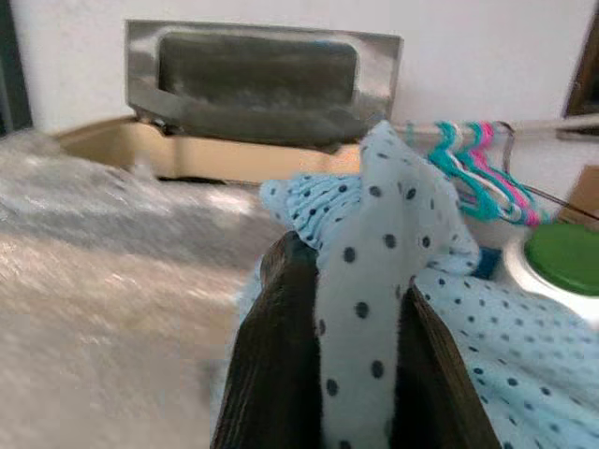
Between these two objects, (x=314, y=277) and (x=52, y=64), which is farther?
(x=52, y=64)

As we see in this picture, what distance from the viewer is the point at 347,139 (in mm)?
540

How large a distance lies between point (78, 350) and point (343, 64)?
1.479ft

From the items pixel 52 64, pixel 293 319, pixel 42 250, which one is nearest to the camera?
pixel 293 319

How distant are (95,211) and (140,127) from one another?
36.7 centimetres

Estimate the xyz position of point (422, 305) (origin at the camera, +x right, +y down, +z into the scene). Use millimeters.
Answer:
(23, 16, 72)

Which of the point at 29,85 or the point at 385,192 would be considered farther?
the point at 29,85

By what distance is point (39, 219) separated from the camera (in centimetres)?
27.1

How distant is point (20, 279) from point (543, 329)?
0.968 ft

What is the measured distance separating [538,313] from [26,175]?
0.345 m

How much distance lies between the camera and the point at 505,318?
111 millimetres

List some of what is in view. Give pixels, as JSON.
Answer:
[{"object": "dotted blue cloth", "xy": [394, 242]}]

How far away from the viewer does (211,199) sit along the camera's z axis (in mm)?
283

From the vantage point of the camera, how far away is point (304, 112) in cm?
54.4

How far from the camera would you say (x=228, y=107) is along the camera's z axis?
1.869 ft

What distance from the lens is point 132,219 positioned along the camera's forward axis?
270 millimetres

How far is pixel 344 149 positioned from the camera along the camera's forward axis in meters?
0.541

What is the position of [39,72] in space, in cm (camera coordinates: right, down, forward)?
(-58.8, -33.0, 86.4)
